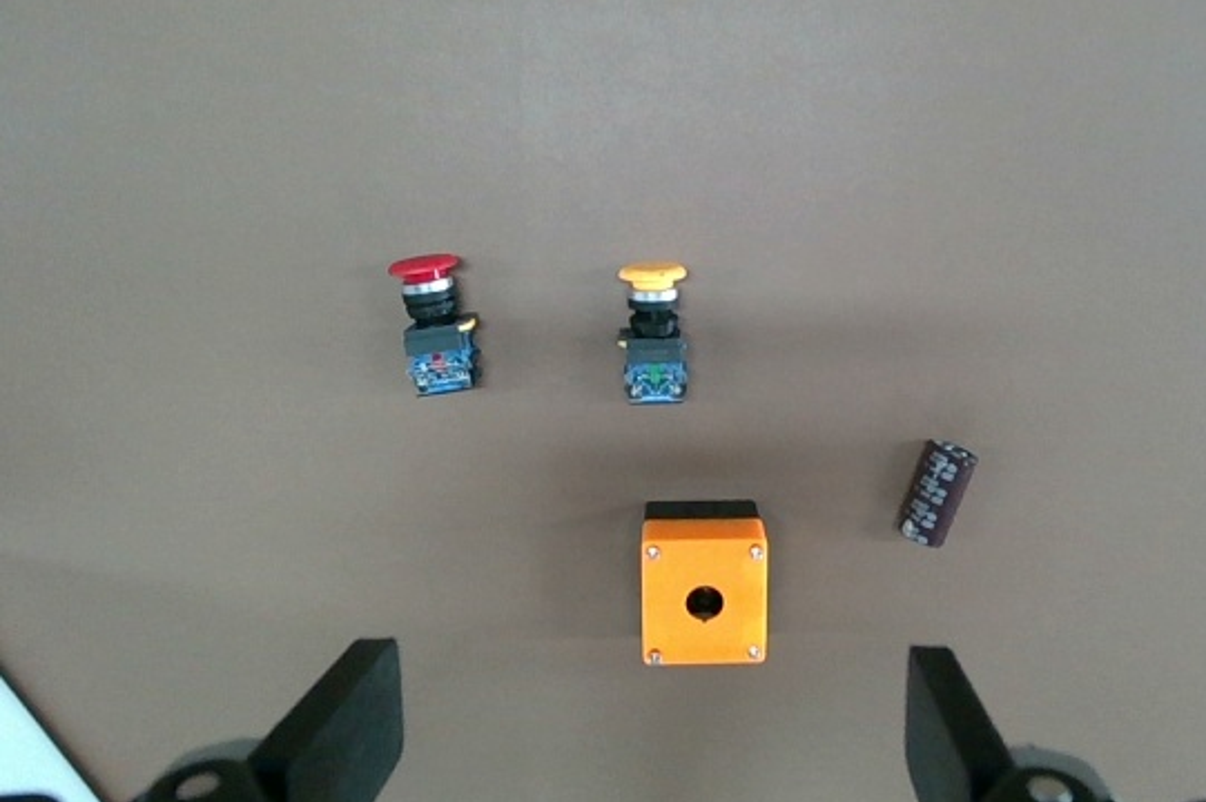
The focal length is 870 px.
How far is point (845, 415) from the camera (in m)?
0.542
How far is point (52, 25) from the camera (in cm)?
47.0
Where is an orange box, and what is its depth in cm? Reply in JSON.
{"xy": [705, 549], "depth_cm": 48.8}
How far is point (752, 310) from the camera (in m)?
0.525
